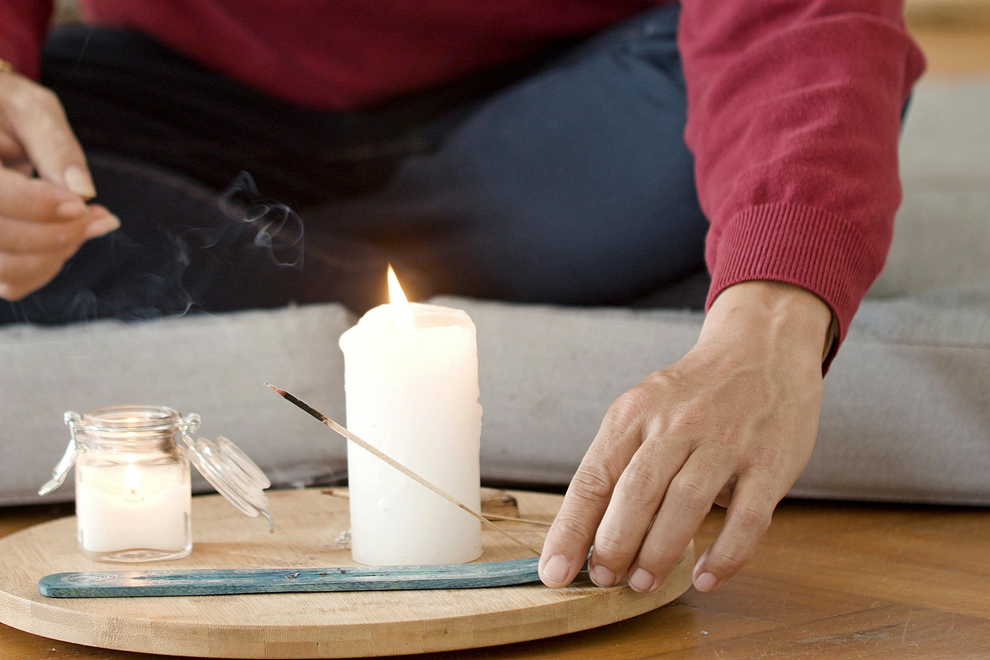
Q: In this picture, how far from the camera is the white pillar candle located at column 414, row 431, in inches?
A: It's roughly 34.7 inches from the lens.
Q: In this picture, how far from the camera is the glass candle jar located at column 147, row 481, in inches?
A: It's roughly 36.9 inches from the lens.
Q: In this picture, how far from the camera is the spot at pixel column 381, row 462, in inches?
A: It's roughly 35.1 inches from the lens.
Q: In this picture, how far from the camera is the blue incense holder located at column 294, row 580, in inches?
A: It's roughly 34.1 inches from the lens.
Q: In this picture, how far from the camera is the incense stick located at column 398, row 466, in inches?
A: It's roughly 34.7 inches from the lens.
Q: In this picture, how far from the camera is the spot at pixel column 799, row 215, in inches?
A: It's roughly 36.4 inches from the lens.
